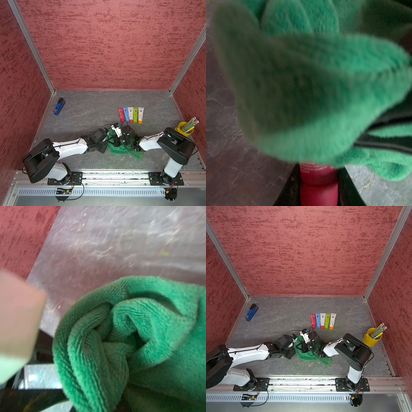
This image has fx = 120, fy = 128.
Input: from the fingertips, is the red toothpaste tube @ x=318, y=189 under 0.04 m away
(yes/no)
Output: Yes
